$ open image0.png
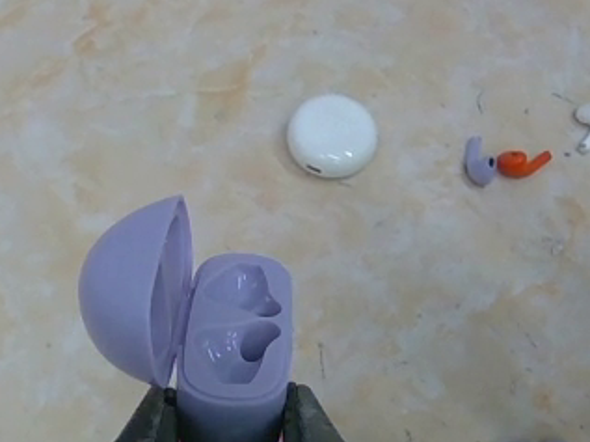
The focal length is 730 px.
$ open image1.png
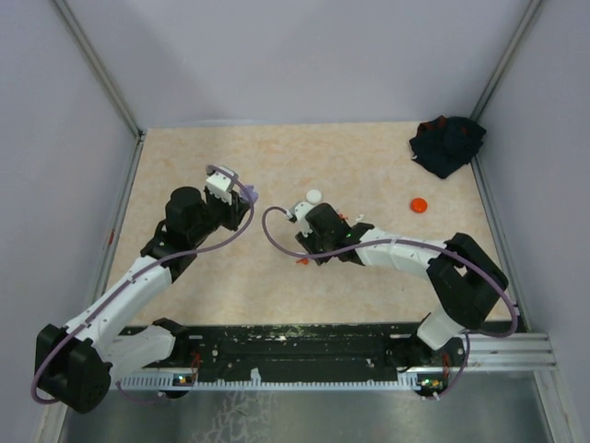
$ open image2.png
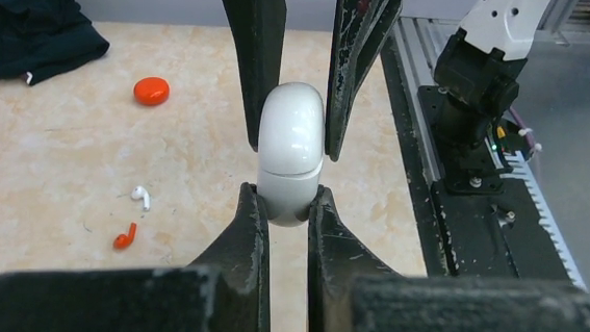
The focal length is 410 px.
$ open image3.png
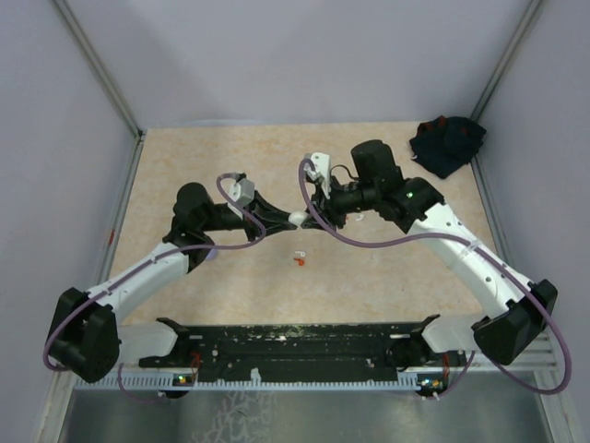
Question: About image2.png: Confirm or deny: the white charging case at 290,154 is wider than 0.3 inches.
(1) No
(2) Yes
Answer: (2) Yes

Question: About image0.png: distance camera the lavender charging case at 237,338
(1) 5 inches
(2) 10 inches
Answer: (1) 5 inches

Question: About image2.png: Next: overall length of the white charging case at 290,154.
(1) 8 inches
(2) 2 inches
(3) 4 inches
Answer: (2) 2 inches

